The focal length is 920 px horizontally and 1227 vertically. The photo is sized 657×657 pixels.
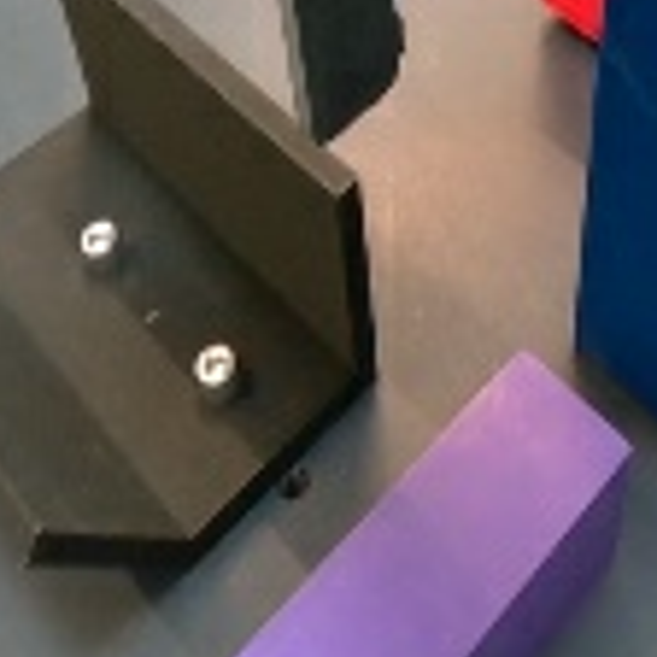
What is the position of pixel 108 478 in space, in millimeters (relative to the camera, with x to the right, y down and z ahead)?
(-47, 25, 208)

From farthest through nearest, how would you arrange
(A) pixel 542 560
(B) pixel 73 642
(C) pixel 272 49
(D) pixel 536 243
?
(C) pixel 272 49 > (D) pixel 536 243 > (B) pixel 73 642 > (A) pixel 542 560

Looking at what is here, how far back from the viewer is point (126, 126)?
27.8cm

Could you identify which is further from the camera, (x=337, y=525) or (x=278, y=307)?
(x=278, y=307)

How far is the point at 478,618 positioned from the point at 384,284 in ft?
0.334

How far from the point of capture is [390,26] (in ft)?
0.611

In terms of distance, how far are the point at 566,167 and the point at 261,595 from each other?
132mm

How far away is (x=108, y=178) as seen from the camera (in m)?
0.276

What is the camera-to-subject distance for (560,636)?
0.621ft

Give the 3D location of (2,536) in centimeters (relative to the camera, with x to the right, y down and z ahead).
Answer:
(-7.5, 3.7, 22.4)

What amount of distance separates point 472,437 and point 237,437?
0.206 feet

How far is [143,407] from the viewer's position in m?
0.230

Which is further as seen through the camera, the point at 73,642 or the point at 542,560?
the point at 73,642

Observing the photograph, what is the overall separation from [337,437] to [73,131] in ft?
0.386

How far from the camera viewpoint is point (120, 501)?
0.665 feet

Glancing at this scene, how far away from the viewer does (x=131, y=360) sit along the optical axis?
238 mm

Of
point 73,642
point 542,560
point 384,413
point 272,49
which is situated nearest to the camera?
point 542,560

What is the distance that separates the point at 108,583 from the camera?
213 millimetres

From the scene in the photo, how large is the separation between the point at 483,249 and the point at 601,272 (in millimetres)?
49

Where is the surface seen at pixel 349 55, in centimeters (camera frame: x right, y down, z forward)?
(0.5, -3.9, 18.3)

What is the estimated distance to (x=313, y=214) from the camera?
208mm

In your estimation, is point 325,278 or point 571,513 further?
point 325,278

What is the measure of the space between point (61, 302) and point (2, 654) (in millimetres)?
73
